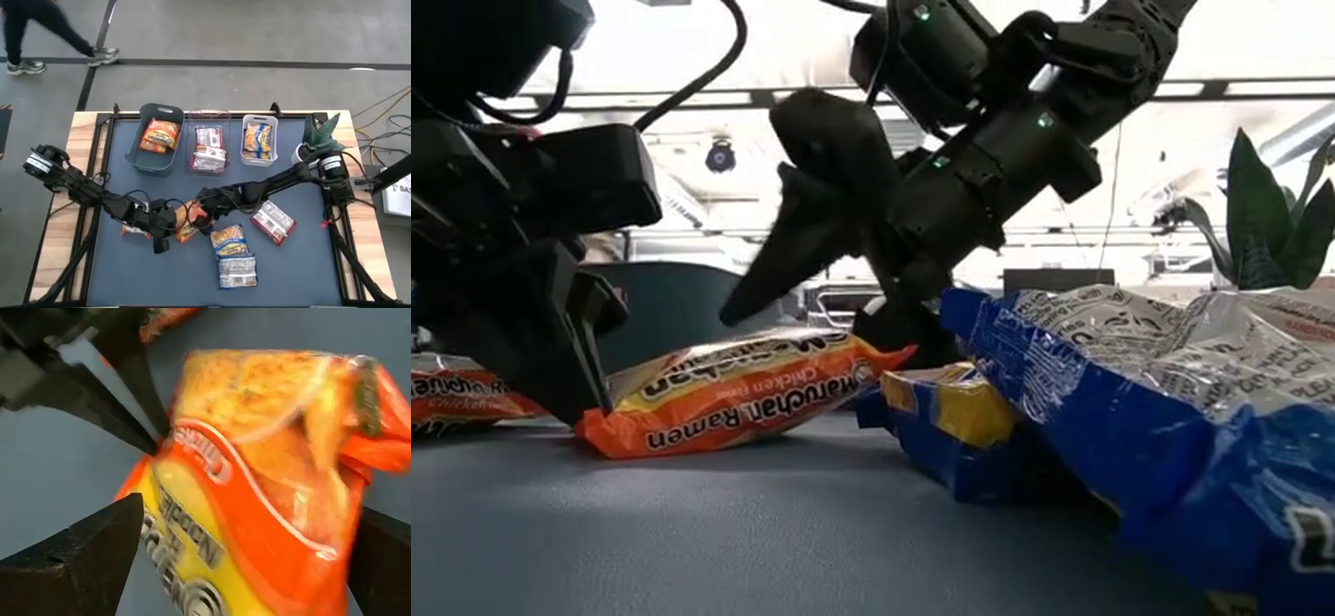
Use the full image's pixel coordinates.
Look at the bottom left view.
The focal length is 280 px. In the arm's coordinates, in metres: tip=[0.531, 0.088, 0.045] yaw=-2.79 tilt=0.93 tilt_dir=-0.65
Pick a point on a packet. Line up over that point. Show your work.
Packet: at (273, 479)
Going straight down, the gripper lands at: (238, 507)
Gap right in the picture ≈ 0.023 m
Gap up in the picture ≈ 0.003 m
Picture right, in the arm's axes = (cos(yaw), sin(yaw)) = (cos(-2.79), sin(-2.79)) = (-0.939, -0.344)
Picture up, in the arm's axes = (-sin(yaw), cos(yaw)) = (0.344, -0.939)
Move = gap right · picture right + gap up · picture up = 0.023 · (-0.939, -0.344) + 0.003 · (0.344, -0.939) = (-0.021, -0.011) m
Target = tip + move = (0.531, 0.088) + (-0.021, -0.011) = (0.510, 0.077) m
Distance to move = √((-0.021)² + (-0.011)²) = 0.024 m
Lined up to begin with (within 0.02 m)? 0.024 ≥ 0.02, so no
